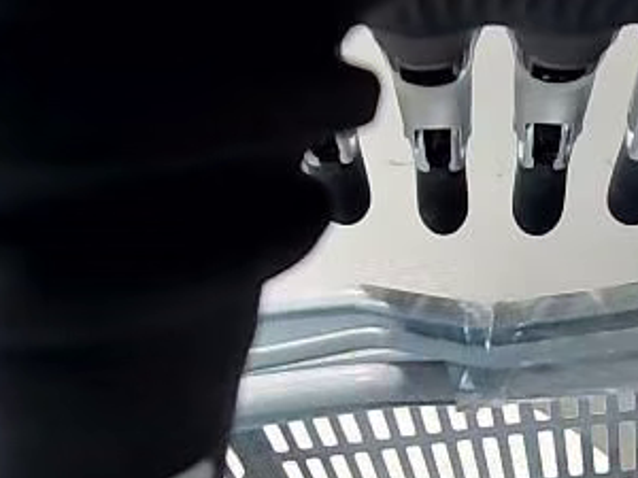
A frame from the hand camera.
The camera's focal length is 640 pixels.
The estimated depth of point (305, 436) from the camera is 40.8 centimetres.
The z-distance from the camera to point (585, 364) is 12.5 centimetres.
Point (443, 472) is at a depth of 40.4 centimetres.
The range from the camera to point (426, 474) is 40.7 centimetres.
